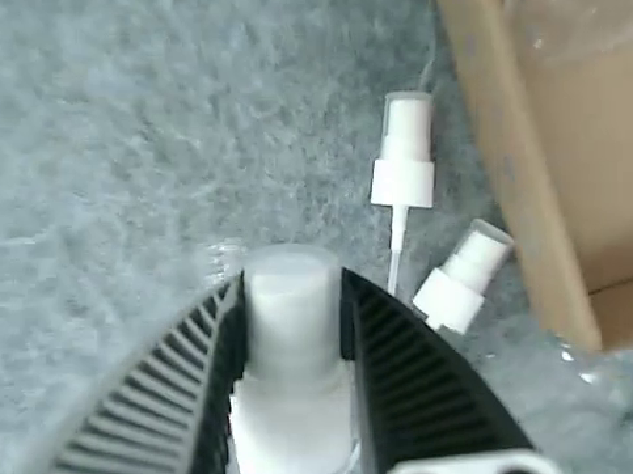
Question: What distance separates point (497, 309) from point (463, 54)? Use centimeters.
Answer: 9.7cm.

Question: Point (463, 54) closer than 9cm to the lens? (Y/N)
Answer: N.

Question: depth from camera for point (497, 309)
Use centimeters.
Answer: 23.0cm.

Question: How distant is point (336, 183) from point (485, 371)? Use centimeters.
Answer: 9.6cm.

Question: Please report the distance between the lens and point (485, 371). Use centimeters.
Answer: 23.5cm.

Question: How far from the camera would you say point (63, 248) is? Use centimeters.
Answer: 23.2cm.

